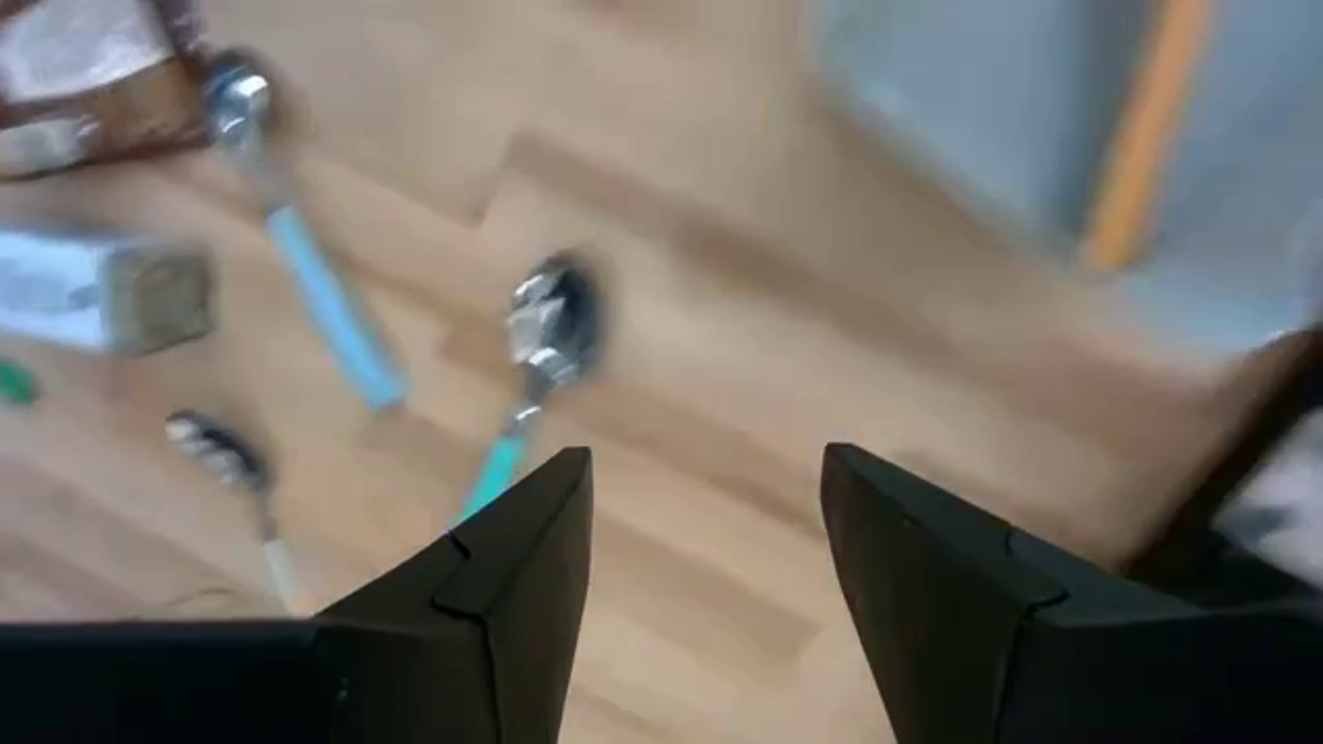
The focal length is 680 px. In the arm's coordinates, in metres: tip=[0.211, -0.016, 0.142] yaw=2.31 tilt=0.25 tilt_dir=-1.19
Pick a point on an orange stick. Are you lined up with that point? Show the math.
Orange stick: pixel (1144, 125)
Where the gripper would land: (780, 309)
Error right in the picture ≈ 0.101 m
Error up in the picture ≈ 0.063 m
Picture right, in the arm's axes = (cos(yaw), sin(yaw)) = (cos(2.31), sin(2.31)) = (-0.674, 0.739)
Picture up, in the arm's axes = (-sin(yaw), cos(yaw)) = (-0.739, -0.674)
Move = error right × picture right + error up × picture up = 0.101 × (-0.674, 0.739) + 0.063 × (-0.739, -0.674) = (-0.115, 0.032) m
Target = tip + move = (0.211, -0.016) + (-0.115, 0.032) = (0.096, 0.016) m
Distance to move = √((-0.115)² + 0.032²) = 0.119 m
Lined up (within 0.02 m)? 0.119 ≥ 0.02, so no
